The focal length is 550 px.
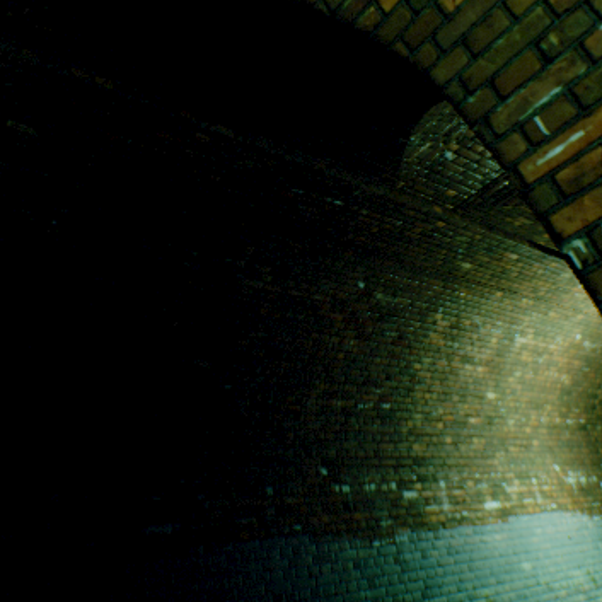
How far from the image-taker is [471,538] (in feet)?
25.3

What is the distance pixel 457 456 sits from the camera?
816 cm

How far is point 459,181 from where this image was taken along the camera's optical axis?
5271 mm

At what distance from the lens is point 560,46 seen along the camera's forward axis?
149 cm

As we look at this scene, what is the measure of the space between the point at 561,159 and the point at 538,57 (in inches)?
12.6

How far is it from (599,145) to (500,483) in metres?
7.98

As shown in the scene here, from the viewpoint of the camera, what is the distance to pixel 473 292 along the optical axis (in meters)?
7.49

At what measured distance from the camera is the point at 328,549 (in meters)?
6.21

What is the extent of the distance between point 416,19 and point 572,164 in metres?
0.76

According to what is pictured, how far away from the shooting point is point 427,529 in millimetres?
7258

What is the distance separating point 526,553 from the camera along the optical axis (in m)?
8.26

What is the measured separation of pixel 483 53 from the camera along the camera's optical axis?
5.45 feet

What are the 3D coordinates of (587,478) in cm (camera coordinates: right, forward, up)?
(476, 1015, -284)

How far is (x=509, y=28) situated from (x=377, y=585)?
6135mm

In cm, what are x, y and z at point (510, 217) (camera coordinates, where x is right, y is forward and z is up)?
(221, 593, 95)

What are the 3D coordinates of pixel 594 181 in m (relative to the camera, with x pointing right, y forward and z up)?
(0.75, 1.43, 0.32)
